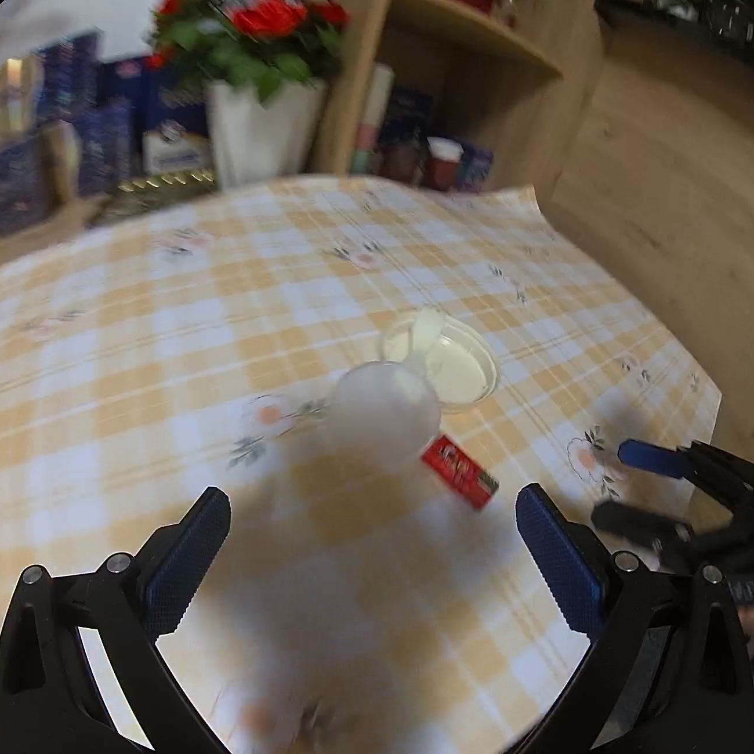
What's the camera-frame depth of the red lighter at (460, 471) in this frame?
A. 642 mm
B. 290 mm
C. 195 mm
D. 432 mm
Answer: C
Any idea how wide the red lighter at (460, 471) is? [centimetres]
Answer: 2.2 cm
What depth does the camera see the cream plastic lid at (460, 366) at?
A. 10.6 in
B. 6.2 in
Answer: A
